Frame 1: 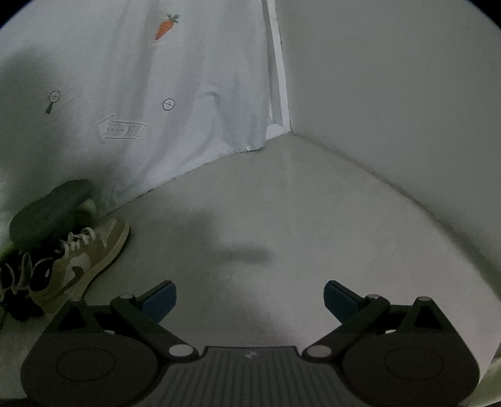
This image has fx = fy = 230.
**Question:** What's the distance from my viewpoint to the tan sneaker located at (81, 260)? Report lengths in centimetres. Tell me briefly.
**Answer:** Looks like 31.7 centimeters.

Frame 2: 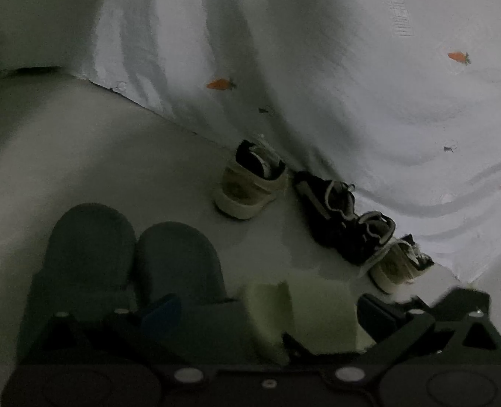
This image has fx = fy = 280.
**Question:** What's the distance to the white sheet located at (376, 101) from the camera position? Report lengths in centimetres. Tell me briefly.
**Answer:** Roughly 56.6 centimeters.

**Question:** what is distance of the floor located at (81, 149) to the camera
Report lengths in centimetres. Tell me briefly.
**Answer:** 40.1 centimeters from the camera.

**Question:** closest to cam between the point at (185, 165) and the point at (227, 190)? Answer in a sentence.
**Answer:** That's the point at (227, 190).

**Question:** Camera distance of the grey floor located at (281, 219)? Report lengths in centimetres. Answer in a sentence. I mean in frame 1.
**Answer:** It's roughly 39.6 centimeters from the lens.

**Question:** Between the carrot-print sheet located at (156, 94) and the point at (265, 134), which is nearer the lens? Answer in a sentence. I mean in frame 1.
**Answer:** The carrot-print sheet located at (156, 94) is closer.

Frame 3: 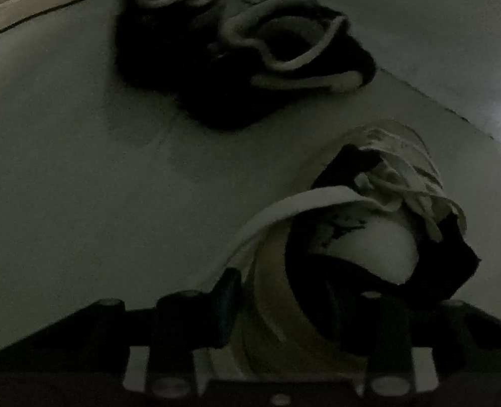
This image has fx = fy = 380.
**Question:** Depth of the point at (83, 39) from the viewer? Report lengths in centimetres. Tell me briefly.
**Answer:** Maybe 28.6 centimeters.

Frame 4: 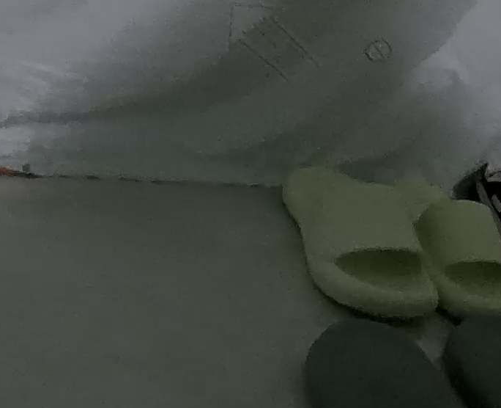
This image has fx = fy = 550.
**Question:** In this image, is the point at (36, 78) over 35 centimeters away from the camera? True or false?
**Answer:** true

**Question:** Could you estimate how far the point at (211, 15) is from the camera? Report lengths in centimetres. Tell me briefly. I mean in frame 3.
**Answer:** Maybe 24.3 centimeters.

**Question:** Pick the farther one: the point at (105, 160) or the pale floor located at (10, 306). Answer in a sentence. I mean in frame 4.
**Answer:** The point at (105, 160) is more distant.

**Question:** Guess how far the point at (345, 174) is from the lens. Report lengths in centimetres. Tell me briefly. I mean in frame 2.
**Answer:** Roughly 67.9 centimeters.

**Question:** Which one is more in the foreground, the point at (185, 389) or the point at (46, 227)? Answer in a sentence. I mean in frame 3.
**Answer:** The point at (185, 389) is closer.

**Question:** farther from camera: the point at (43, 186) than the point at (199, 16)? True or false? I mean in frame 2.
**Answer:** false

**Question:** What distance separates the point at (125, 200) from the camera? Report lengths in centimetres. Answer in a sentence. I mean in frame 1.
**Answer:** It's about 53.2 centimeters away.

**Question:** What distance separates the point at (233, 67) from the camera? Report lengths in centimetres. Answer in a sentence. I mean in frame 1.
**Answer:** It's about 46.5 centimeters away.

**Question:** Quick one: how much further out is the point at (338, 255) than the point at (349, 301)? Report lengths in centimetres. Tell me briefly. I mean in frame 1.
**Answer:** Around 22.2 centimeters deeper.

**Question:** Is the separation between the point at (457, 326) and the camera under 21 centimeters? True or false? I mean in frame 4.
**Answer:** false

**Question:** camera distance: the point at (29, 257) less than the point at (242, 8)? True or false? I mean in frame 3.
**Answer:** true

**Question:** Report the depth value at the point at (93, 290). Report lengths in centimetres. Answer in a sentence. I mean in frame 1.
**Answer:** I'd estimate 34.1 centimeters.

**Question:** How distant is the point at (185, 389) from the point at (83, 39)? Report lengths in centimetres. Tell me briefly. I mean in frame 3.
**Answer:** Roughly 31.9 centimeters.

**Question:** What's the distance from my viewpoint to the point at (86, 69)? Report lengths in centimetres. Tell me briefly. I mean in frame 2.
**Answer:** About 58.1 centimeters.

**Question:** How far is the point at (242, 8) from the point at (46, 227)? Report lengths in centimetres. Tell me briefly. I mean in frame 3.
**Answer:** Around 34.7 centimeters.

